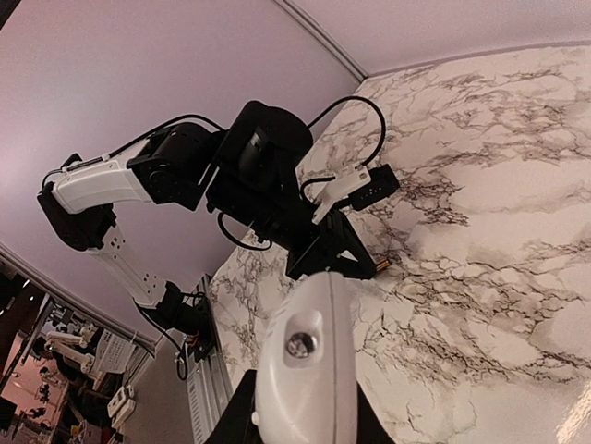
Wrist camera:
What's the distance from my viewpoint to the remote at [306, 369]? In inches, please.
about 2 in
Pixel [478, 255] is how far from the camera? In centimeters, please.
about 27 cm
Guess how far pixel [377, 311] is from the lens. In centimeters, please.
about 34 cm
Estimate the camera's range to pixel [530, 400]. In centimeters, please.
about 16 cm
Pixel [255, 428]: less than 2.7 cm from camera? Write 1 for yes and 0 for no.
0
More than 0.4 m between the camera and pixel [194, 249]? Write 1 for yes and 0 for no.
1
